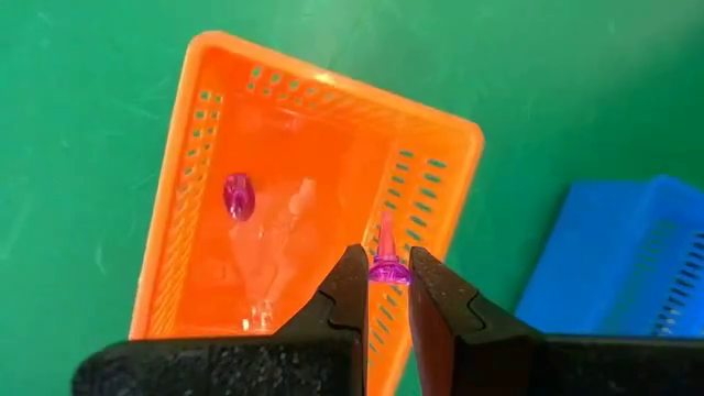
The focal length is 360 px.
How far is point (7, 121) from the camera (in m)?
0.143
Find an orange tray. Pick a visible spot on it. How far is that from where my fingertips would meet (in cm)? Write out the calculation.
Where the fingertips would meet: pixel (388, 263), depth ≈ 11.0 cm
Orange tray: pixel (348, 153), depth ≈ 18.6 cm
Forward = object depth - fingertip depth = 18.6 - 11.0 = 7.6 cm
Right of the fingertips ≈ -1.4 cm
Down from the fingertips ≈ -4.4 cm
Distance = sqrt(forward^2 + right^2 + down^2) = sqrt(7.6^2 + (-1.4)^2 + (-4.4)^2) = 8.9 cm
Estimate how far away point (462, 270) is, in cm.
23.6
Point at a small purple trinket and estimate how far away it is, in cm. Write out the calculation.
Pixel: (238, 191)
Opposite edges: (239, 173), (239, 220)
Span in pixels = 220 - 173 = 47 px
Real span ≈ 2.4 cm
Distance = focal length * real span / span in pixels = 360 * 2.4 / 47 = 18.4 cm
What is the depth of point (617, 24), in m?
0.222
